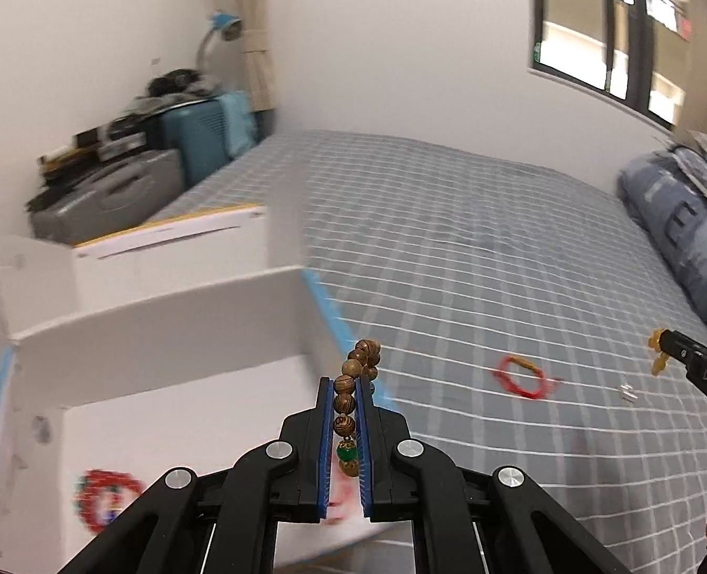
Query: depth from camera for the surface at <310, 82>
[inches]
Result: 42.0
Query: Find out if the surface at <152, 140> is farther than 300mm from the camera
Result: yes
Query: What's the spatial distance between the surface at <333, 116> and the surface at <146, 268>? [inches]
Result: 38.3
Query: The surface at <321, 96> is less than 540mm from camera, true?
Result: no
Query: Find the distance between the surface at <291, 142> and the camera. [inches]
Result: 42.3
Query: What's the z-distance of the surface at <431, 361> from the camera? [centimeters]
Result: 36.6
